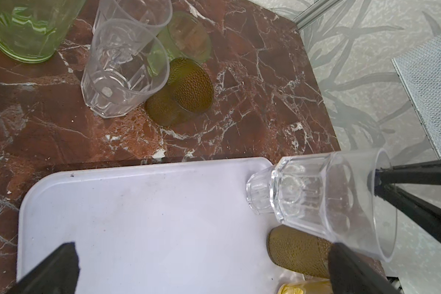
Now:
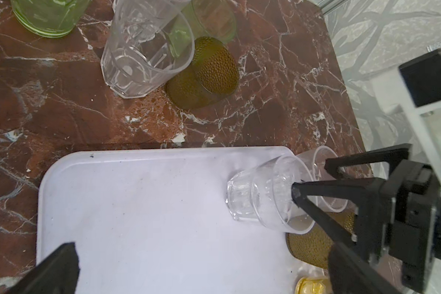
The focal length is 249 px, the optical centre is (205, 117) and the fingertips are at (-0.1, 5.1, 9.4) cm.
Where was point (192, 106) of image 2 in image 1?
[170, 123]
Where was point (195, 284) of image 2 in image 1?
out of view
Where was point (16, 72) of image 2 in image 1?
out of view
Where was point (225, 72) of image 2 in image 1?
[201, 90]
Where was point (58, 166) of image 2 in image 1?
[39, 186]
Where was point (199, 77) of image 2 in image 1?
[175, 96]
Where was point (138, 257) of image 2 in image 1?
[119, 272]
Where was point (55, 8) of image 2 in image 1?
[36, 35]
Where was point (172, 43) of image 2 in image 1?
[150, 64]
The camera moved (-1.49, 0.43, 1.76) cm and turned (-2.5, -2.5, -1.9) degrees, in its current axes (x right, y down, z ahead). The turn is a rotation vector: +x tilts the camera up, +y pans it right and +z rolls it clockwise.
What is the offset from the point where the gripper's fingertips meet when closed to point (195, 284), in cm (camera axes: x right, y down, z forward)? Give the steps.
Match in image 1: out of view, so can't triangulate
Estimated depth ≈ 28.1 cm
Right of the camera ≈ -1.1 cm
Down from the camera ≈ 17.7 cm
From the fingertips = (right, down, depth) - fingertips = (-1.1, 17.7, 28.1) - (-0.1, 5.1, 9.4) = (-1.0, 12.6, 18.7) cm
Is that point where the fingertips would close? no
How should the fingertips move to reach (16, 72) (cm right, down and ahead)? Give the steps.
Match in image 1: out of view, so can't triangulate
Estimated depth ≈ 24.1 cm
Right of the camera ≈ -18.4 cm
Down from the camera ≈ -4.1 cm
From the fingertips = (right, down, depth) - fingertips = (-18.4, -4.1, 24.1) - (-0.1, 5.1, 9.4) = (-18.3, -9.2, 14.7) cm
Is that point where the fingertips would close? no
